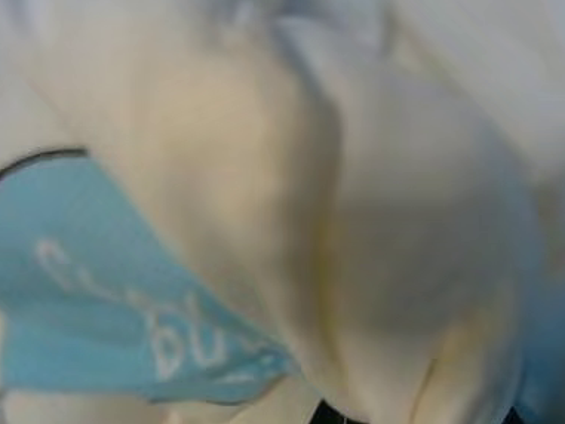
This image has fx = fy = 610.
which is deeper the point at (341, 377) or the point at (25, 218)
point at (25, 218)
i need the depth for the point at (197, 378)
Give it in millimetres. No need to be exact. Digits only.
104
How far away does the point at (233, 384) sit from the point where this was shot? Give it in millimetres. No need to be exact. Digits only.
102
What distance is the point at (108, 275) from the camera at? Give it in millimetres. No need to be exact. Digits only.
100
